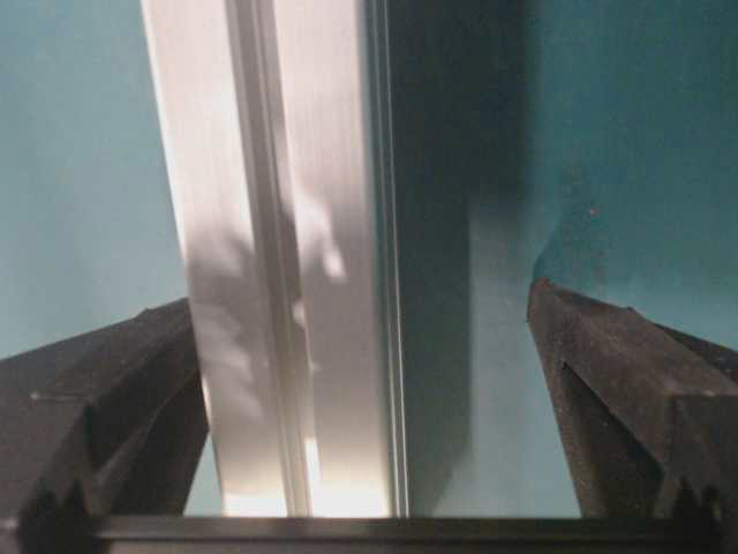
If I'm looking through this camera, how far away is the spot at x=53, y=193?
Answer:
171 mm
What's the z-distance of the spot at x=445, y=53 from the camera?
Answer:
153 mm
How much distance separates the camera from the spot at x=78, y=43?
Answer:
157 mm
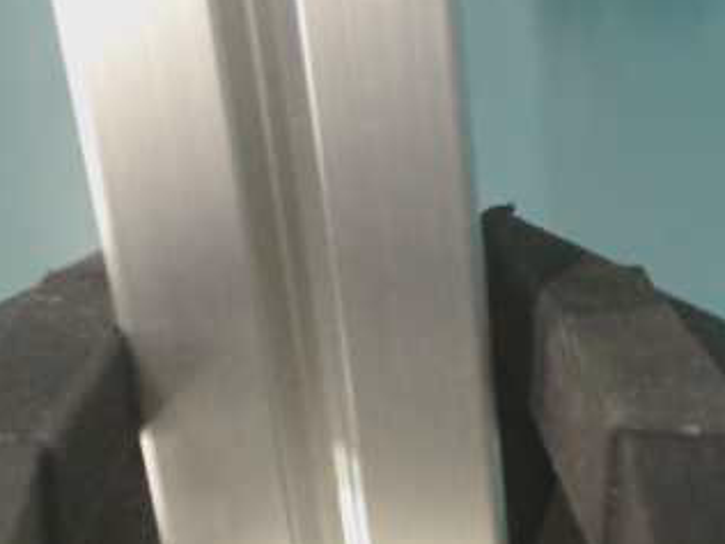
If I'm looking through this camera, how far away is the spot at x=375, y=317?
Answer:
116 mm
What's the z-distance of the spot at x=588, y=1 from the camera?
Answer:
293 mm
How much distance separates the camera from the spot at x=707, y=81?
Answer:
300 mm
